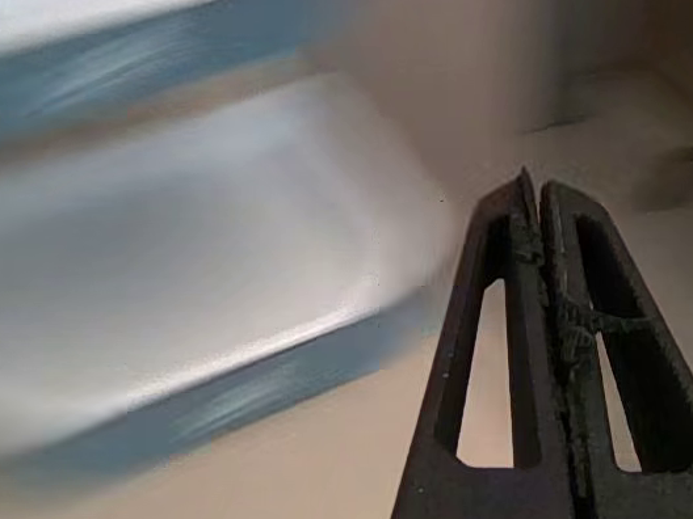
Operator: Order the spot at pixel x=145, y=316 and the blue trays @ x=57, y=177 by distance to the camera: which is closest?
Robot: The spot at pixel x=145, y=316.
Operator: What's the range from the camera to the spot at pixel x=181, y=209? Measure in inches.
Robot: Around 31.6 inches.
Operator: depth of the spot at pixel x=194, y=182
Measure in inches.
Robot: Around 32.8 inches.
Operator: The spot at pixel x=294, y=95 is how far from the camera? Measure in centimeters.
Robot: Around 82.8 centimeters.
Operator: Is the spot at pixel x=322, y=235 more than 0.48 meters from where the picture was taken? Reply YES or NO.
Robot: YES.
